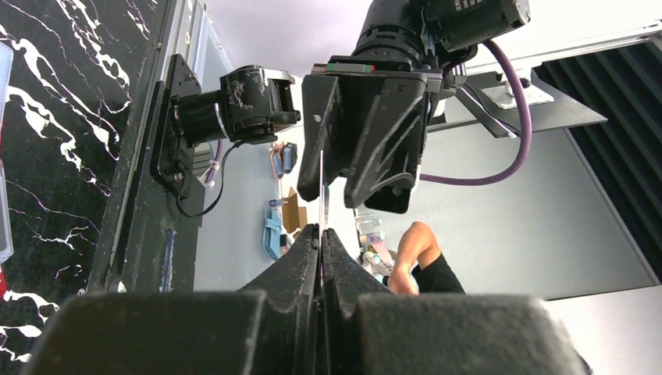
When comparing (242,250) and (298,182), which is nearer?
(298,182)

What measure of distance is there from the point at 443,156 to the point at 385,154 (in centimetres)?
304.0

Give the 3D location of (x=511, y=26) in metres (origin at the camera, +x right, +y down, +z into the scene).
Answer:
(0.124, -0.109, 0.221)

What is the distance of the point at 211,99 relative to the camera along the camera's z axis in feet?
1.341

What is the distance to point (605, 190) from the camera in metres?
2.687

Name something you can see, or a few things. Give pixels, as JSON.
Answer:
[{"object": "thin grey credit card", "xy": [321, 191]}]

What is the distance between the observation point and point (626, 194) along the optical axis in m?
2.525

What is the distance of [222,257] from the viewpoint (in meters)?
0.506

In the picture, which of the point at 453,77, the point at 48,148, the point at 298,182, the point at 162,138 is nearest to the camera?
the point at 298,182

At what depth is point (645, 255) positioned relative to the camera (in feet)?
8.075

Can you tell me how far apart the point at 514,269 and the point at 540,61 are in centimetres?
222.9

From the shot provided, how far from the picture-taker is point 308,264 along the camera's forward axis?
3.77 inches

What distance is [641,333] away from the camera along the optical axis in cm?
195.6

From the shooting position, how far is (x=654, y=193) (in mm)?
2363

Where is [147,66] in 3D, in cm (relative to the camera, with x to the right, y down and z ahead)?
(-20.7, -14.4, 38.9)

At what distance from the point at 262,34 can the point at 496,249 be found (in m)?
2.598

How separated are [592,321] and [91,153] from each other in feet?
8.672

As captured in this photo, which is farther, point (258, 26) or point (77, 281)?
point (258, 26)
